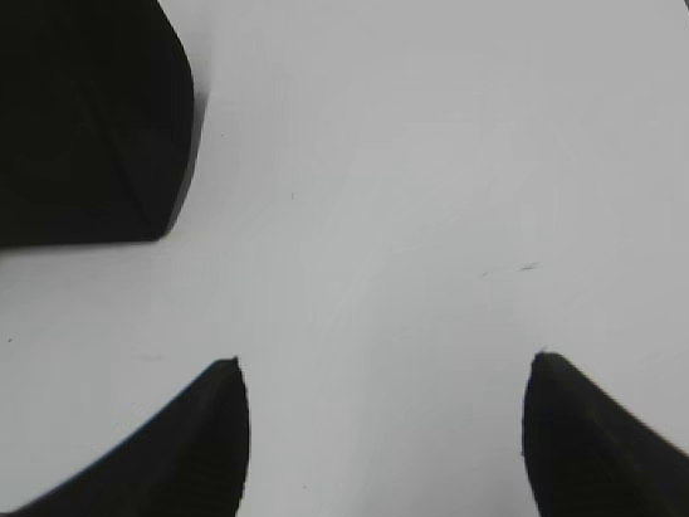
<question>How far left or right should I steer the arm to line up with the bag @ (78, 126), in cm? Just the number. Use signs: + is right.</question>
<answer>-14.8</answer>
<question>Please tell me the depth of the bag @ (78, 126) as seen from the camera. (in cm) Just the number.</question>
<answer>30.5</answer>
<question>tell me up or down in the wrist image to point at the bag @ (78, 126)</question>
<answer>up</answer>
